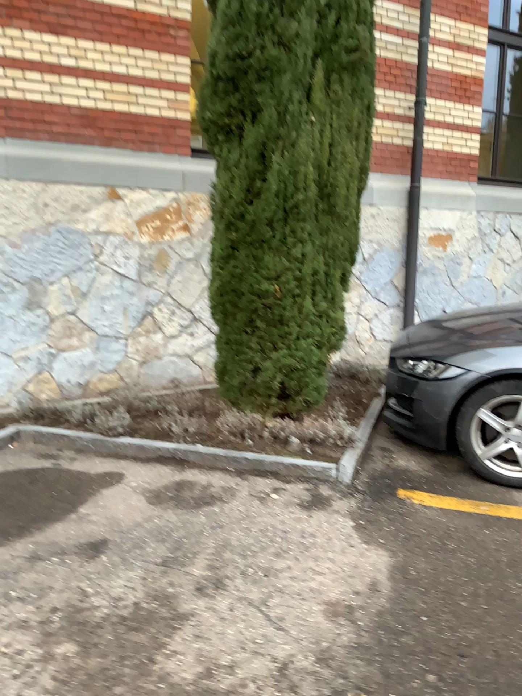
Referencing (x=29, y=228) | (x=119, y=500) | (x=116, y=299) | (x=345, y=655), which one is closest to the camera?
(x=345, y=655)

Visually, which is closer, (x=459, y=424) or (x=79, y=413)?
(x=459, y=424)

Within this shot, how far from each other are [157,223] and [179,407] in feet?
5.43

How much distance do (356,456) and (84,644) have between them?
1827 millimetres

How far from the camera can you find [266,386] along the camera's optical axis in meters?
3.69

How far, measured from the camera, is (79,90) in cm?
439

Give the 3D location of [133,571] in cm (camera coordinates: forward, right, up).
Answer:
(239, -52, -95)

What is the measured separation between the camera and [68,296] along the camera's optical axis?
451 centimetres

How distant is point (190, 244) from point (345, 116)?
193 centimetres

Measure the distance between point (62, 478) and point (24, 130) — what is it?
2.59m

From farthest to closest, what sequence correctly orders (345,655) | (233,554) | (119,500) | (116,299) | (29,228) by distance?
1. (116,299)
2. (29,228)
3. (119,500)
4. (233,554)
5. (345,655)

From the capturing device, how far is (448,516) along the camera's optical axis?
2.88 meters

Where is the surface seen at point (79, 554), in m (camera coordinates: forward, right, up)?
(2.50, -0.78, -0.92)

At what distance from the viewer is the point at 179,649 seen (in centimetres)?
196

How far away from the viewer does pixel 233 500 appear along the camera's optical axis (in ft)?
10.0

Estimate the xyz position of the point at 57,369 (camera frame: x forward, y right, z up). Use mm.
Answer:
(4574, -1600, -232)

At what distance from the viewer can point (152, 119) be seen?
468cm

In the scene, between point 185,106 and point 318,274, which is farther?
point 185,106

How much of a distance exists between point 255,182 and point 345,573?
220cm

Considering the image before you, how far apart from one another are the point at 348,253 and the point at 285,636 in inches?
94.4

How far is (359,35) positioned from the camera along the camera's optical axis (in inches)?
133

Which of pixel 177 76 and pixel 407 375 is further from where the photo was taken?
pixel 177 76

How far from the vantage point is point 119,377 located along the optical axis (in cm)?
476
